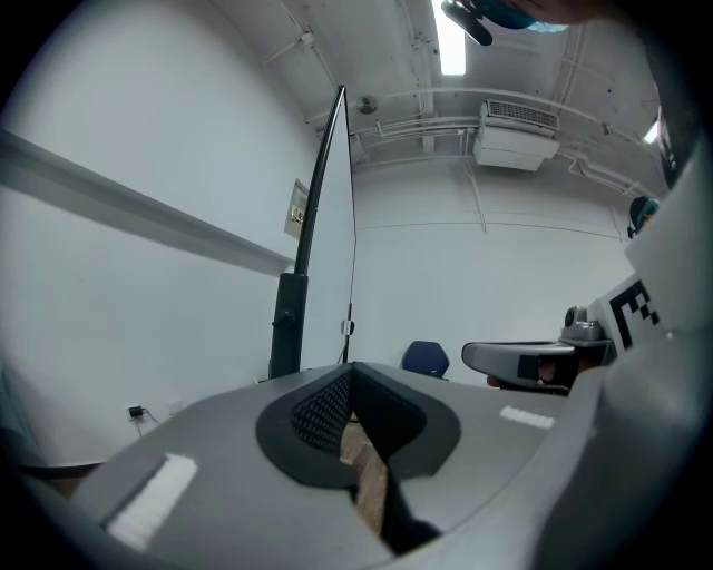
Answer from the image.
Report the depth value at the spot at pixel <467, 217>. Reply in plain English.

Estimated at 5.7 ft.

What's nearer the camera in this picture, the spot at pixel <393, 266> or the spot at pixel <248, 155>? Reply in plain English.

The closer one is the spot at pixel <248, 155>.

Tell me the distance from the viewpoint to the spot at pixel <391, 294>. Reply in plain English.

6.4 ft.

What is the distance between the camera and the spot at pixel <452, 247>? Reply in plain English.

Looks like 5.8 ft.

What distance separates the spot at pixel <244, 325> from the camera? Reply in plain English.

The depth is 3.7 ft.

